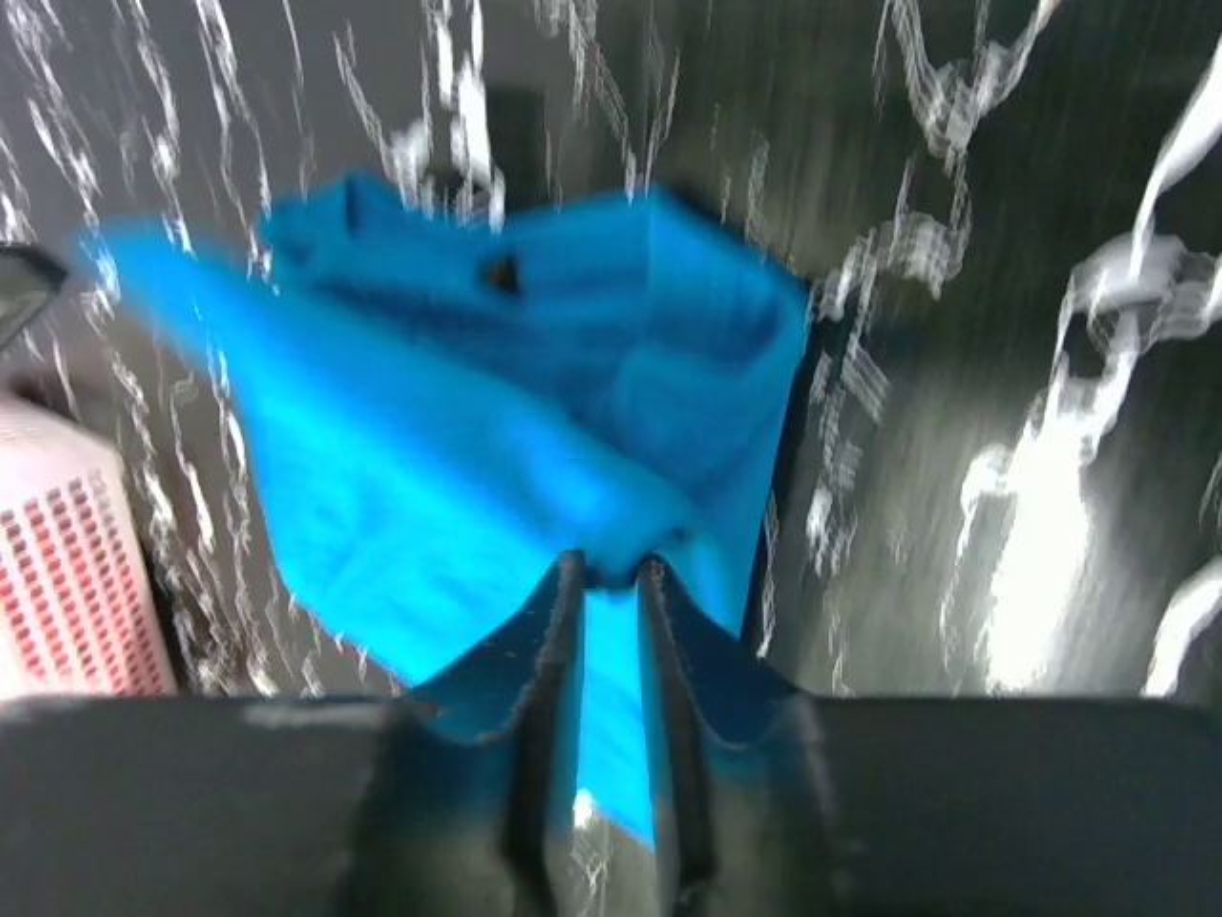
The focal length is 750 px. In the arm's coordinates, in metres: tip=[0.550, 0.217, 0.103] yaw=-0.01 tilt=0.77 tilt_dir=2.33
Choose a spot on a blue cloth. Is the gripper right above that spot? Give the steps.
Blue cloth: at (596, 386)
Where the gripper would land: (751, 467)
Gap right in the picture ≈ -0.050 m
Gap up in the picture ≈ 0.015 m
Picture right, in the arm's axes = (cos(yaw), sin(yaw)) = (cos(-0.01), sin(-0.01)) = (1.000, -0.010)
Picture up, in the arm's axes = (-sin(yaw), cos(yaw)) = (0.010, 1.000)
Move = gap right · picture right + gap up · picture up = -0.050 · (1.000, -0.010) + 0.015 · (0.010, 1.000) = (-0.050, 0.015) m
Goal = tip + move = (0.550, 0.217) + (-0.050, 0.015) = (0.500, 0.232) m
Length of the move = √((-0.050)² + 0.015²) = 0.052 m
Lined up (within 0.02 m)? 0.052 ≥ 0.02, so no
